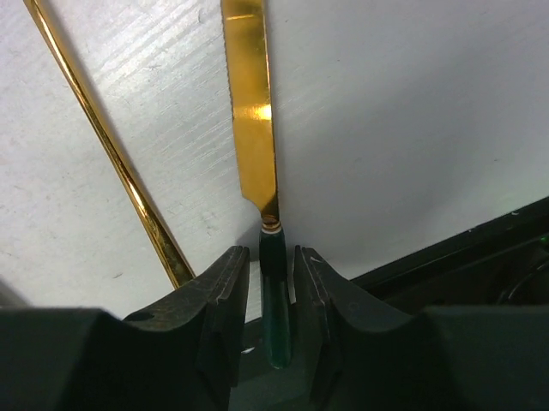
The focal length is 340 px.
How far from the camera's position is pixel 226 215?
0.460 ft

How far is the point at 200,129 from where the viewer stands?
124mm

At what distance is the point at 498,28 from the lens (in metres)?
0.102

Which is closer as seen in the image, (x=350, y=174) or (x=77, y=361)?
(x=77, y=361)

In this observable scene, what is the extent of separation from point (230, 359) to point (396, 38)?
0.374 ft

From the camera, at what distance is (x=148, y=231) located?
14.2 cm

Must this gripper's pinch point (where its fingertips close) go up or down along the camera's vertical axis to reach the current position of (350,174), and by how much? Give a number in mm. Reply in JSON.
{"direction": "up", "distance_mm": 30}

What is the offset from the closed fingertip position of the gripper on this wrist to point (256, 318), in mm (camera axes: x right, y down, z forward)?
(-5, 37, 17)

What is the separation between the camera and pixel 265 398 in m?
0.194

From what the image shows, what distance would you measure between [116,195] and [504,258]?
15.8 cm

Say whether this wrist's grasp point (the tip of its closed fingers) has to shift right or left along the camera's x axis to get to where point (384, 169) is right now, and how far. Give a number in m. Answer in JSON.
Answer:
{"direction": "right", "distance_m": 0.045}

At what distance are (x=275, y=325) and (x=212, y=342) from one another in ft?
0.270

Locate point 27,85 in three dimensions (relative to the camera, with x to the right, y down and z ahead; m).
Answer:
(-0.088, -0.043, 0.120)

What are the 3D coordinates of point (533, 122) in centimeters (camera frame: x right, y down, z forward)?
(9.0, -2.8, 11.4)

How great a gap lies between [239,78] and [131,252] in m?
0.093

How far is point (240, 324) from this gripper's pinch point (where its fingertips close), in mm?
34

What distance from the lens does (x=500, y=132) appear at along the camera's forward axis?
0.117m

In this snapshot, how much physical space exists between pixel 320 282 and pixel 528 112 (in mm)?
92

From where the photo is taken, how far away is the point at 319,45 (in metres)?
0.108

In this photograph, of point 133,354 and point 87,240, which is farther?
point 87,240

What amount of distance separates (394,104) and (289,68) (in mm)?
38

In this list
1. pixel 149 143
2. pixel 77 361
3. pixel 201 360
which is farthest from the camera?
pixel 149 143

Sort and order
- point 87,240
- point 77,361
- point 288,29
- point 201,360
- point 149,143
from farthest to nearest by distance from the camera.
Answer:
point 87,240
point 149,143
point 288,29
point 201,360
point 77,361

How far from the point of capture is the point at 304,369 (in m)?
0.179

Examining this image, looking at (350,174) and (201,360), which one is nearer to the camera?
(201,360)

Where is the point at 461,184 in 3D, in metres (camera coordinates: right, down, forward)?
(0.071, -0.008, 0.127)

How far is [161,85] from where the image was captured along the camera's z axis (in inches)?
4.61
